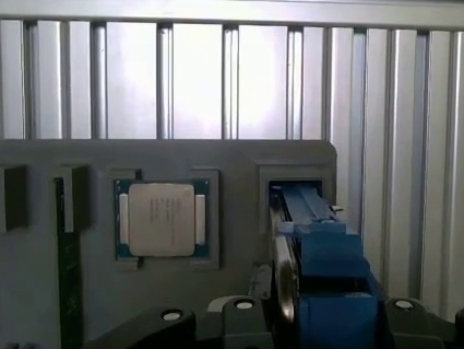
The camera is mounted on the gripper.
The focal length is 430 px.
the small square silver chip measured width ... 1.5 inches.
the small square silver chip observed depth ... 9.7 inches.
